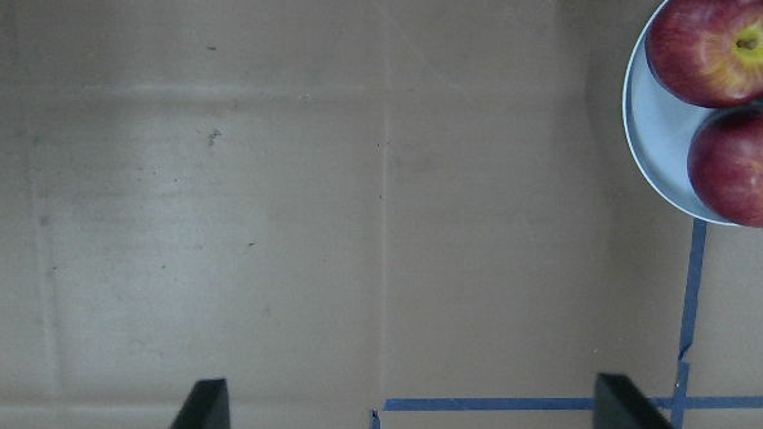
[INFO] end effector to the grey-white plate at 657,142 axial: 26.1 centimeters.
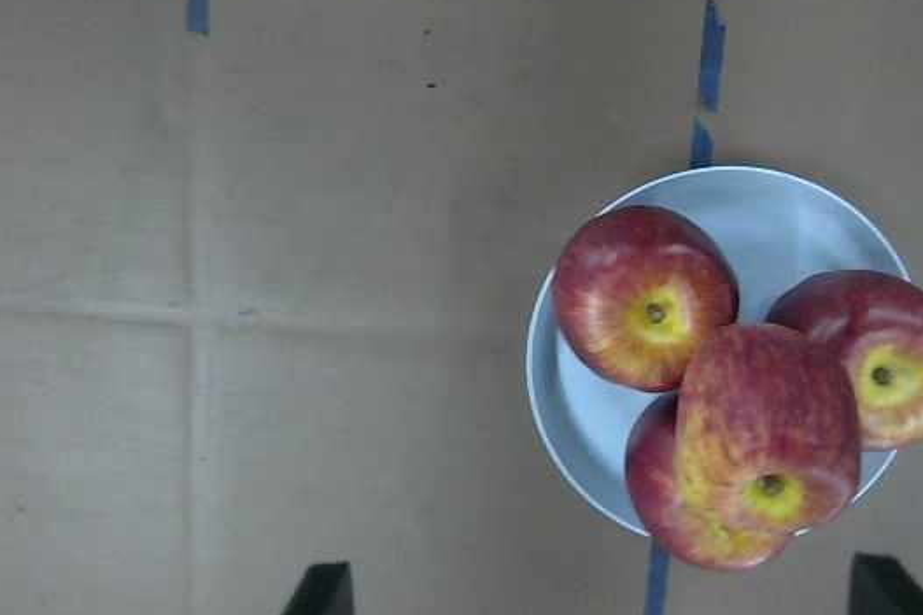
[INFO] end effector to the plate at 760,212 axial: 21.9 centimeters.
